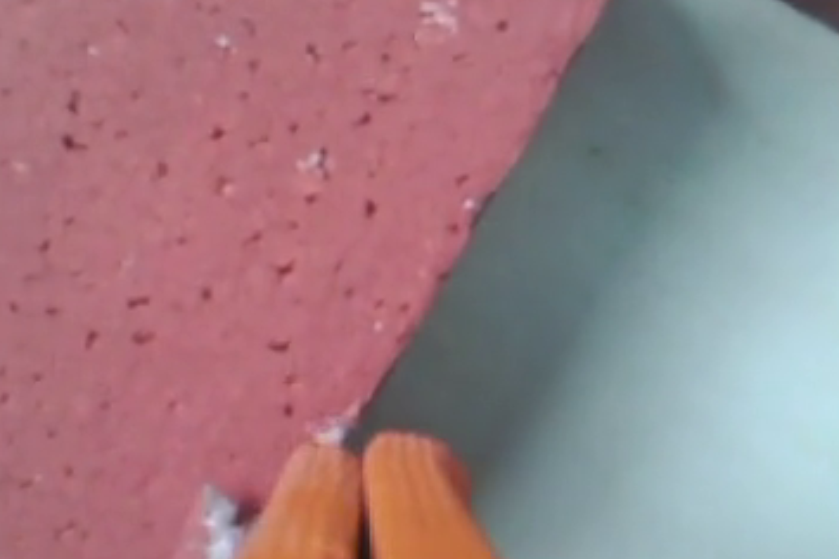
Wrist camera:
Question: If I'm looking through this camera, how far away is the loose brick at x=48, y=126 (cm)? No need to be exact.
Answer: Depth: 14 centimeters.

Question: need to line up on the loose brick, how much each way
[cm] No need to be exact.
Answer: Move the gripper 4 centimeters left and 3 centimeters up.

